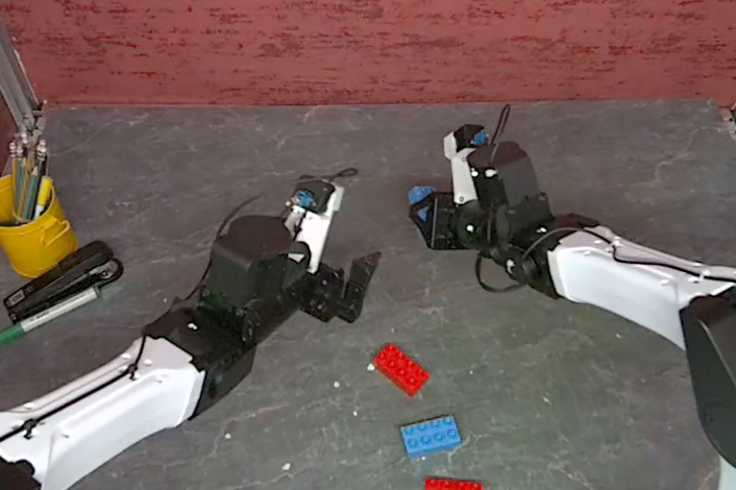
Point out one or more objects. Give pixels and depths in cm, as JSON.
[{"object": "yellow pencil cup", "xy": [33, 246], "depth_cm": 97.8}, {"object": "pencils in cup", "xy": [29, 169], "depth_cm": 94.4}]
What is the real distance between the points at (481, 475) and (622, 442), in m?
0.18
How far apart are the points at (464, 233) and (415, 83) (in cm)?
43.4
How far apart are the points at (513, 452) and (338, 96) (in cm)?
62.5
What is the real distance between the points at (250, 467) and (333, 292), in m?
0.26
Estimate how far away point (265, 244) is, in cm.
65.7
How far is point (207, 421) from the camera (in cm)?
90.5
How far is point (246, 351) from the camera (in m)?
0.65
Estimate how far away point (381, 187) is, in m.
1.14
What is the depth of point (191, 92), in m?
1.25
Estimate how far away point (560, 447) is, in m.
0.89
